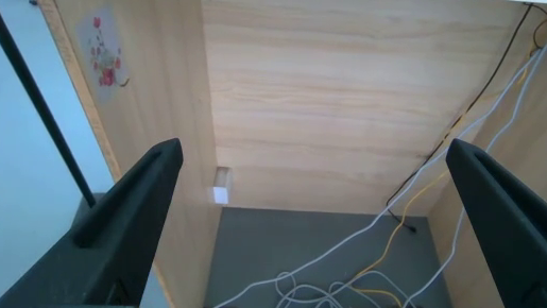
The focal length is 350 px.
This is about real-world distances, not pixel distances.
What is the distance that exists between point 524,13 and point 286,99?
1.817 ft

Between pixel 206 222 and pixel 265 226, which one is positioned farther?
pixel 265 226

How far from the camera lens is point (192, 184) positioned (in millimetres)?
774

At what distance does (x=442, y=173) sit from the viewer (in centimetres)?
111.1

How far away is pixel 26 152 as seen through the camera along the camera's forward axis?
149.7 cm

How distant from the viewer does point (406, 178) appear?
3.711 feet

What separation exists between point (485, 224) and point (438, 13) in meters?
0.79

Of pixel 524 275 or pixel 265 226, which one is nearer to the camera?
pixel 524 275

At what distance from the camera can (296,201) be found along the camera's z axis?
1228 millimetres

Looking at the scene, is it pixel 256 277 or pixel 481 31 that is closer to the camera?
pixel 481 31

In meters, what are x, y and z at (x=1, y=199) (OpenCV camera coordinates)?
(-0.976, 0.164, 1.363)

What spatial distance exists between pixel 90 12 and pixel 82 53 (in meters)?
0.04

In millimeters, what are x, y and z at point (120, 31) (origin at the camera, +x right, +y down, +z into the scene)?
(-145, -115, 358)

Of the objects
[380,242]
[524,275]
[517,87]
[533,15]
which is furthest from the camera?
[380,242]

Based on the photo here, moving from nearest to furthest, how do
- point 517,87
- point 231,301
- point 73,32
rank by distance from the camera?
point 73,32 → point 517,87 → point 231,301

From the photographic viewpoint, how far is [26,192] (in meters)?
1.38

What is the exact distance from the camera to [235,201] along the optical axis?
4.046 ft

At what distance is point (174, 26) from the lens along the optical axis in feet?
1.86

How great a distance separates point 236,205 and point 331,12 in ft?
2.36

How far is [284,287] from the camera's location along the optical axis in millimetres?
1080

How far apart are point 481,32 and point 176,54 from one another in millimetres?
657

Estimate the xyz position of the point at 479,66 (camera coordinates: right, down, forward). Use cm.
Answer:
(49.0, -20.7, 85.0)

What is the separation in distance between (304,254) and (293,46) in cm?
65.1
